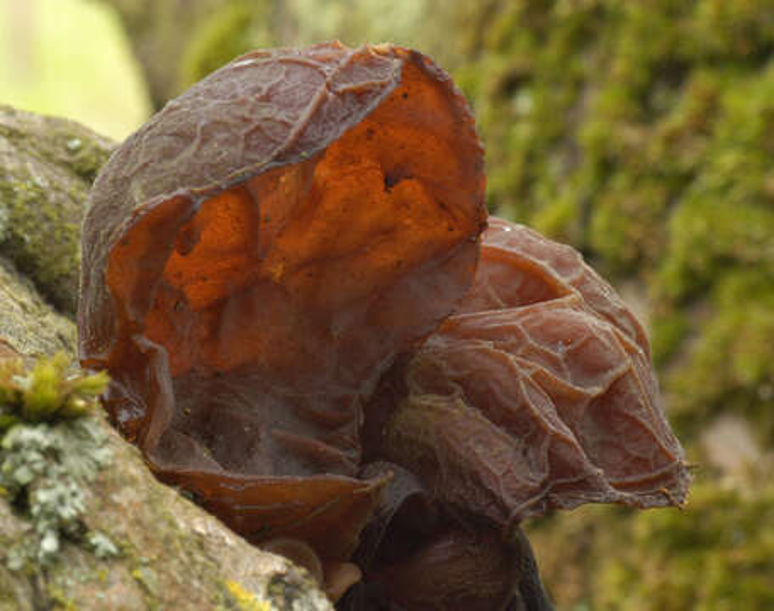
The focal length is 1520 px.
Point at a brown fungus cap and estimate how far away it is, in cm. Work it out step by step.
Location: (277, 272)
Endpoints: (201, 496), (364, 48)
Apparent size = √((364 - 201)² + (496 - 48)²) = 477 px
Physical size ≈ 5.0 cm
Distance = focal length · physical size / apparent size = 1520 · 5.0 / 477 = 15.9 cm
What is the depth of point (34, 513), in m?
0.13
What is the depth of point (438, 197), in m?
0.17
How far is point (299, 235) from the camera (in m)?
0.16
